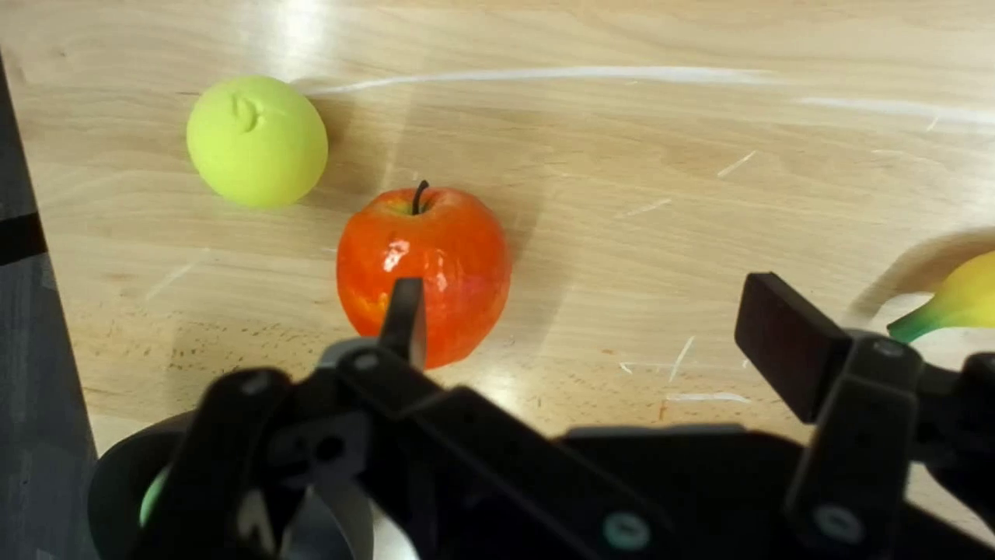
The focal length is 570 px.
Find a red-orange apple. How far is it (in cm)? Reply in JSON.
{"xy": [435, 249], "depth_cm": 22.8}
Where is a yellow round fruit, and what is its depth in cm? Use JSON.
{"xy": [256, 144], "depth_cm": 24.2}
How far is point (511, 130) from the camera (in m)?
0.274
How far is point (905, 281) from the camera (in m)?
0.261
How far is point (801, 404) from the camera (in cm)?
13.8
